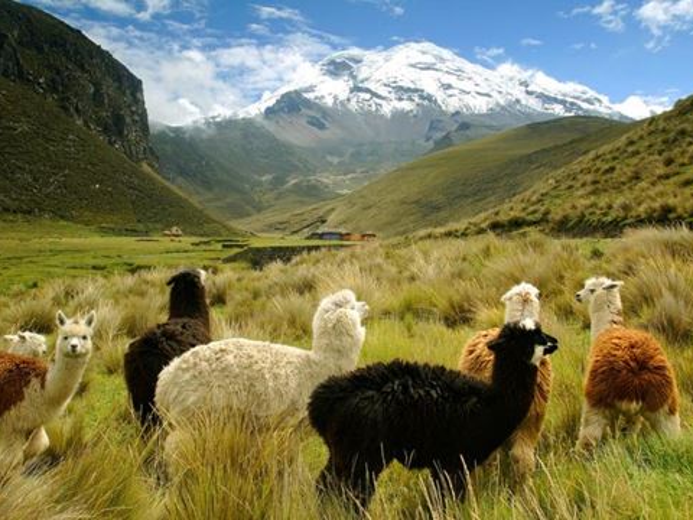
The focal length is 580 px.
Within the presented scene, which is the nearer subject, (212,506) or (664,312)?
(212,506)

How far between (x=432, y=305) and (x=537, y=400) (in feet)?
19.0

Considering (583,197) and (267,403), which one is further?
(583,197)

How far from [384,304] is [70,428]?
582 cm

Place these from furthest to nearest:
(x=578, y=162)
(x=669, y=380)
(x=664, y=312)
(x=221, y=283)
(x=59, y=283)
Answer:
(x=578, y=162)
(x=59, y=283)
(x=221, y=283)
(x=664, y=312)
(x=669, y=380)

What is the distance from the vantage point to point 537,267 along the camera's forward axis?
9.66m

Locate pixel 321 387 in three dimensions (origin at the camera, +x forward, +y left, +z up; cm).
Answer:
(314, 14, -70)

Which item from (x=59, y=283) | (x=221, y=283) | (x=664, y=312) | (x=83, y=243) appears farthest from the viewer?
(x=83, y=243)

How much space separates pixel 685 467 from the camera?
310 cm

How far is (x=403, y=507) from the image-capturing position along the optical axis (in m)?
3.11

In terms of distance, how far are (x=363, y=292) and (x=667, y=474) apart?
7705mm

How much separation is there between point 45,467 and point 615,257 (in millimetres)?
9269

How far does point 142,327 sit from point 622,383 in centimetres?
869

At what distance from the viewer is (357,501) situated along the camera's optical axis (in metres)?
2.63

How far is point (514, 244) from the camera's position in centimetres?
1354

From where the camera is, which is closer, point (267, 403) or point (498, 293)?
point (267, 403)

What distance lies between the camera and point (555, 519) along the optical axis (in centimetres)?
252

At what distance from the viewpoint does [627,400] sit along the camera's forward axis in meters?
3.65

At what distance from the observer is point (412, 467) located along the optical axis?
3131mm

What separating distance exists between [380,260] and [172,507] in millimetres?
13265

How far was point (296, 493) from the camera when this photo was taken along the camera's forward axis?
2696mm

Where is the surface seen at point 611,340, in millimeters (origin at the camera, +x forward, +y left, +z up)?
(3996, -1831, -555)

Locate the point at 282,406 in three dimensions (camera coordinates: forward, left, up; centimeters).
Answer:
(394, 44, -100)
